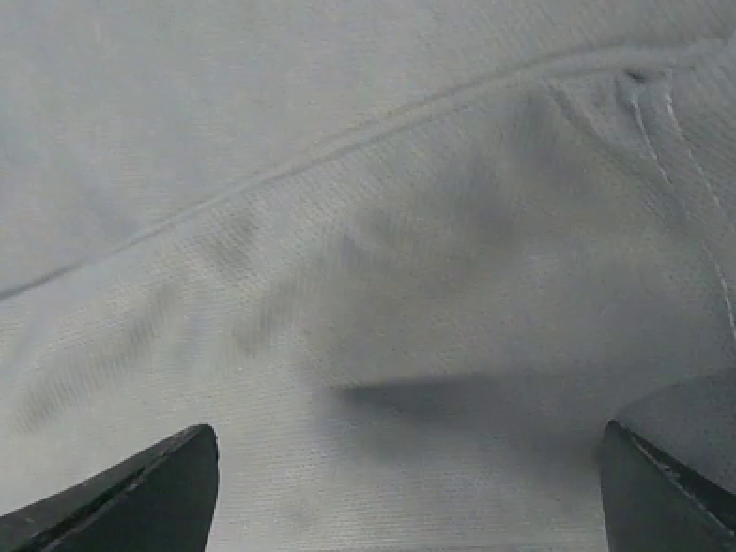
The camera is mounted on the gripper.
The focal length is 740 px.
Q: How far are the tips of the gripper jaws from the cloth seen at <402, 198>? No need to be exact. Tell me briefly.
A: About 5 cm straight-line.
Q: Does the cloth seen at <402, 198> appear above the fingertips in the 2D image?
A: Yes.
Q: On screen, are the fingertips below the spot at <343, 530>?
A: No.
